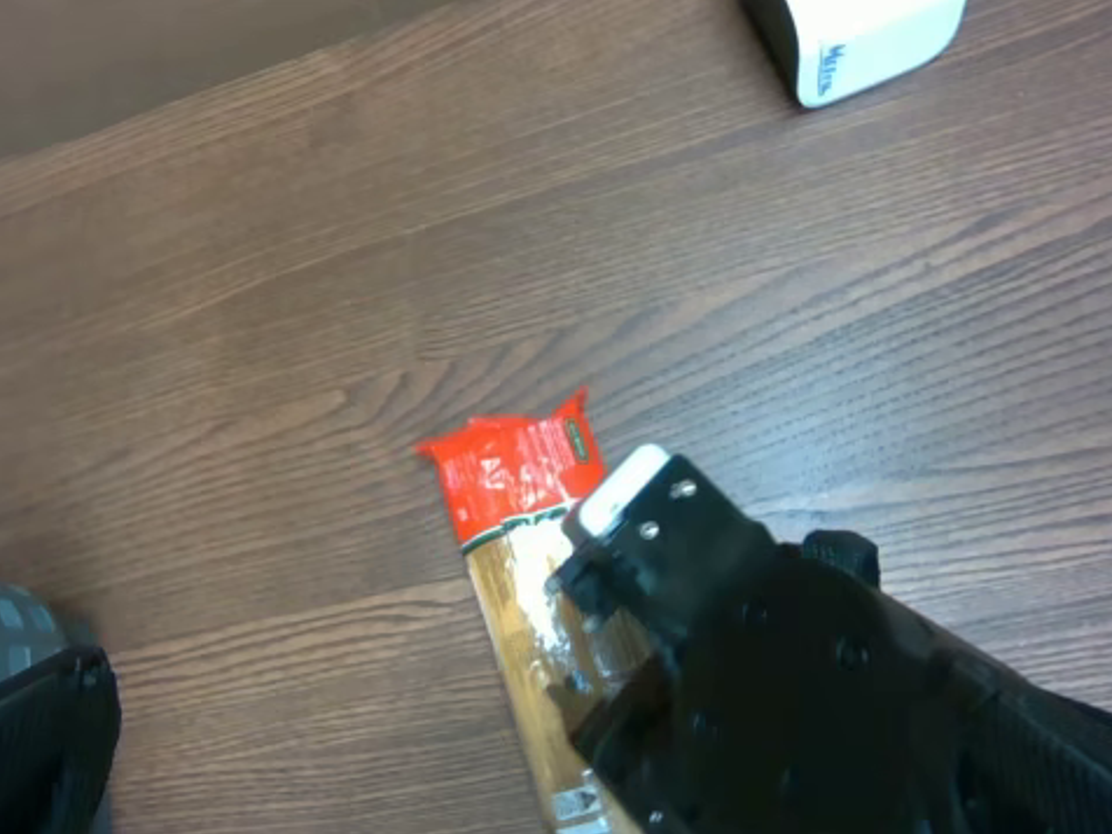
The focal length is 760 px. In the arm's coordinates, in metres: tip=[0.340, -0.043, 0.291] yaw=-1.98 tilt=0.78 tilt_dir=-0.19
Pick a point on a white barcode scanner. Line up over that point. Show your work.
White barcode scanner: at (844, 43)
Going straight down, the gripper lands at: (629, 665)
Error right in the image ≈ 0.126 m
Error up in the image ≈ 0.308 m
Image right, in the arm's axes = (cos(yaw), sin(yaw)) = (cos(-1.98), sin(-1.98)) = (-0.398, -0.917)
Image up, in the arm's axes = (-sin(yaw), cos(yaw)) = (0.917, -0.398)
Move = error right · image right + error up · image up = 0.126 · (-0.398, -0.917) + 0.308 · (0.917, -0.398) = (0.232, -0.238) m
New position = tip + move = (0.340, -0.043) + (0.232, -0.238) = (0.572, -0.281) m
Distance to move = √(0.232² + (-0.238)²) = 0.332 m
Lined up to begin with (within 0.02 m)? 0.332 ≥ 0.02, so no
